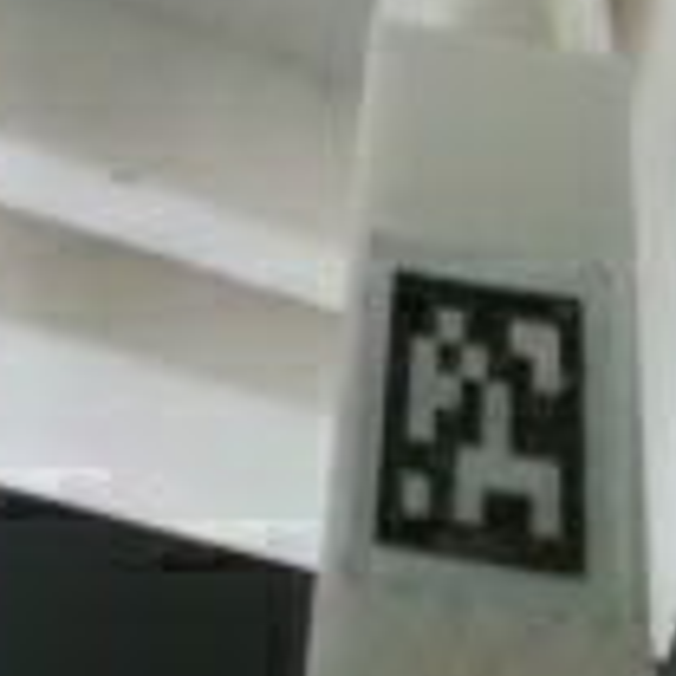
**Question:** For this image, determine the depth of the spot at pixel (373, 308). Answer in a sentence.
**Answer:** The range from the camera to the spot at pixel (373, 308) is 4.4 inches.

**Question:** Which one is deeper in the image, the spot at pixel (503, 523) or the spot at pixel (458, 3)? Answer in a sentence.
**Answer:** As for the spot at pixel (458, 3) and the spot at pixel (503, 523), the farther away is the spot at pixel (458, 3).

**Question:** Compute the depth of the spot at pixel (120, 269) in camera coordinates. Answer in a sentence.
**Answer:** From the lens, the spot at pixel (120, 269) is about 6.7 inches away.

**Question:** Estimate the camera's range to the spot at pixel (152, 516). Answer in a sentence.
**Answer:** The spot at pixel (152, 516) lies at roughly 7.0 inches from the camera.

